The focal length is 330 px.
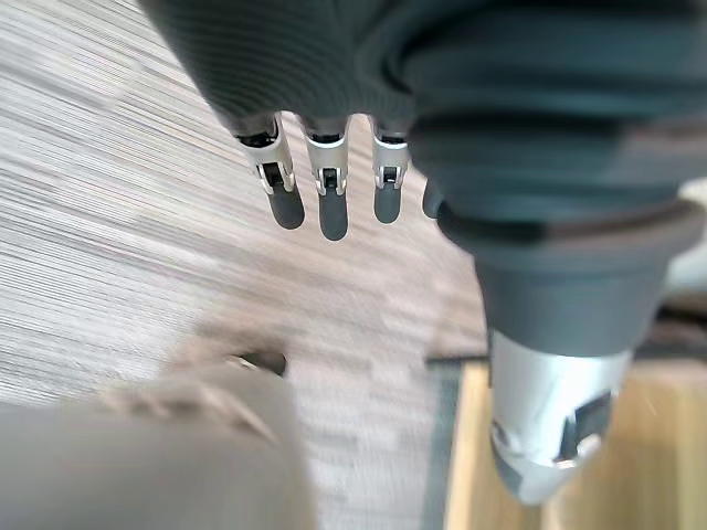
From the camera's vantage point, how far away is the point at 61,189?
458 millimetres

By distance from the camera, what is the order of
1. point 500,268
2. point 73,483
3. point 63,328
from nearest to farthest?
point 500,268
point 73,483
point 63,328

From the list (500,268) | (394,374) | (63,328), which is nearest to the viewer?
(500,268)

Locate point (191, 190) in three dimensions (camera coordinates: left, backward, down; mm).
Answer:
(267, -519, -131)

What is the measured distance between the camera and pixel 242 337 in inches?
20.00

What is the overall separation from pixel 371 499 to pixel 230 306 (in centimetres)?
37.3

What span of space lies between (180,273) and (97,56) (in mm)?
355

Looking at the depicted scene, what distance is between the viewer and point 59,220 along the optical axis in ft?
1.478

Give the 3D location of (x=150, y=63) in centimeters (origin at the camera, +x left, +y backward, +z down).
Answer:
(33.9, -53.2, -33.6)

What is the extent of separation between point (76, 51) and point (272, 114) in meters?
0.633

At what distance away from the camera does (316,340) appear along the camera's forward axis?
1.792 feet

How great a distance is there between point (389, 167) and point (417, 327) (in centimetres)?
49.3

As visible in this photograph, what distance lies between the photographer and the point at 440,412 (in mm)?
597

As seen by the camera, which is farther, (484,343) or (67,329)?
(484,343)

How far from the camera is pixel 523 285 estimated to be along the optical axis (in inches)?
2.38

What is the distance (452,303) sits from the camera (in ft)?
2.148

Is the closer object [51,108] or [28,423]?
[28,423]

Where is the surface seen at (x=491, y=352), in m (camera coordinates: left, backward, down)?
(-0.030, -0.079, 0.018)

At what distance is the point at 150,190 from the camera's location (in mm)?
498

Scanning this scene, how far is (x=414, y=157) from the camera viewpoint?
0.062 metres

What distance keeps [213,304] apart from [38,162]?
0.299 m

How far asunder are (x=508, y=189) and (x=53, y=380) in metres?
0.575

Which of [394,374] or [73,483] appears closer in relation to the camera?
[73,483]
